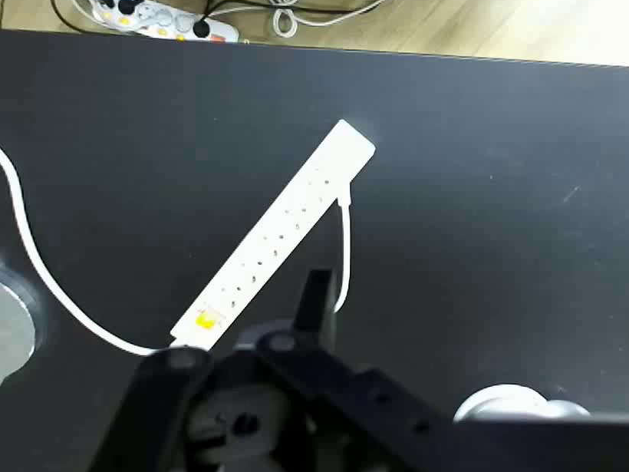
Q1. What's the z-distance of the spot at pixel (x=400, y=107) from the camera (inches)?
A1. 24 inches

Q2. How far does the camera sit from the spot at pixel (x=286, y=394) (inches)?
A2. 4 inches

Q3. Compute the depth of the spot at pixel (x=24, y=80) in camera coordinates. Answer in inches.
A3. 26 inches

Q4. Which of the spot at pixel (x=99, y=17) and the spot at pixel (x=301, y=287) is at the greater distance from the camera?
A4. the spot at pixel (x=99, y=17)

